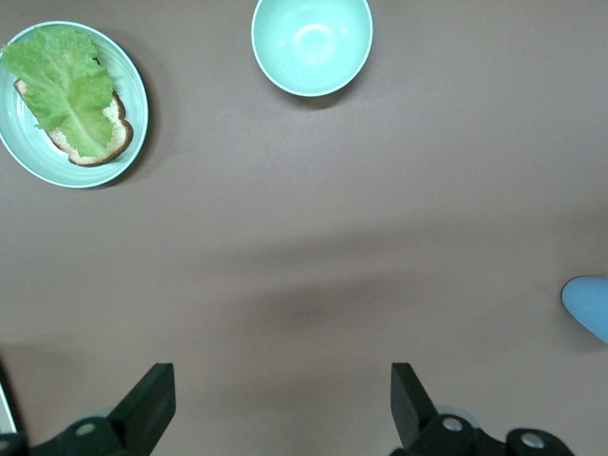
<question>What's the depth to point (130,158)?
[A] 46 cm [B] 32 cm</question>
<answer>[A]</answer>
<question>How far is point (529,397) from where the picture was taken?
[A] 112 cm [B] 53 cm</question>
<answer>[B]</answer>
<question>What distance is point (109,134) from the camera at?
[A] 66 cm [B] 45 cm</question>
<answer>[B]</answer>
